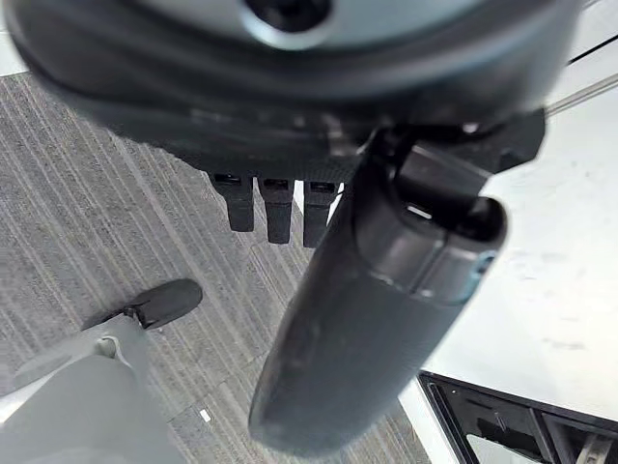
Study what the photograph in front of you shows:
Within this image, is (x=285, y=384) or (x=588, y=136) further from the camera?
(x=588, y=136)

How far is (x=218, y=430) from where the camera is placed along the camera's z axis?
0.621m

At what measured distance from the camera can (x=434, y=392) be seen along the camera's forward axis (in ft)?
2.322

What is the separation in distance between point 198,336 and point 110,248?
0.776 ft

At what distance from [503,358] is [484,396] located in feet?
0.463

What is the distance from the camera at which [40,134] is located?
50.6 cm

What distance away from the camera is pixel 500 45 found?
4.2cm

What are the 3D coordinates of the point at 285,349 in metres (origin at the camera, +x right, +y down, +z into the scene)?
(-0.009, 0.024, 0.067)

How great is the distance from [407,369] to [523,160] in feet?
0.158

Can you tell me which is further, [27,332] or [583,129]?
[27,332]

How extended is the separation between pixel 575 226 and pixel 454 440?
66.8 centimetres

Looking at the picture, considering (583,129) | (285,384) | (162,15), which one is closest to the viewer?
(162,15)

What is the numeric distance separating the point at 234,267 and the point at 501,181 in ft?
1.714

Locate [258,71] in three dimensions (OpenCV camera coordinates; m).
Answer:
(-0.010, -0.027, 0.046)

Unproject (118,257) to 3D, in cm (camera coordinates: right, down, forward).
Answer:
(-37.7, 2.7, 54.4)

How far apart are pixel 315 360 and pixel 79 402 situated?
0.226 metres

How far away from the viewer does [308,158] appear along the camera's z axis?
0.068 meters

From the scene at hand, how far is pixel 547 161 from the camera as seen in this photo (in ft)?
0.958

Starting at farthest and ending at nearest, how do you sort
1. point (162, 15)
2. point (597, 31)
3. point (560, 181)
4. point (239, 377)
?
point (239, 377) > point (560, 181) > point (597, 31) > point (162, 15)

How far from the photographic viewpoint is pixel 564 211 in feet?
0.991

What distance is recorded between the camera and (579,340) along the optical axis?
36.4 centimetres

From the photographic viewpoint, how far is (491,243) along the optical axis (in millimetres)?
51

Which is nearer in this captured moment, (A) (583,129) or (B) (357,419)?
(B) (357,419)
